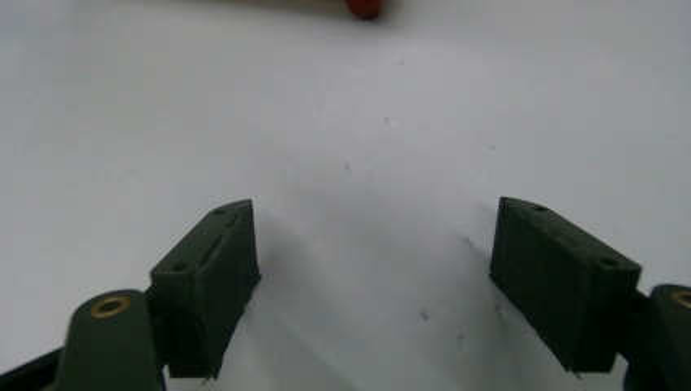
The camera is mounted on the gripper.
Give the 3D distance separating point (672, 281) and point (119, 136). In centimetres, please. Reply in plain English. Close to 19.8 cm.
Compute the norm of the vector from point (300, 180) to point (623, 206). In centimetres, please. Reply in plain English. My estimate is 11.6 cm.
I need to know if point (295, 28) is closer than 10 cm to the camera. Nope.
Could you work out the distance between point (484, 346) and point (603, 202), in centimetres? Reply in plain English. Straight line: 7.1 cm.
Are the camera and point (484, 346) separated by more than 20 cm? Nope.
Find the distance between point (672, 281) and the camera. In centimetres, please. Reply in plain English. 11.3 cm from the camera.
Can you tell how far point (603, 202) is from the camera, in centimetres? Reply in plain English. Looks like 12.6 cm.
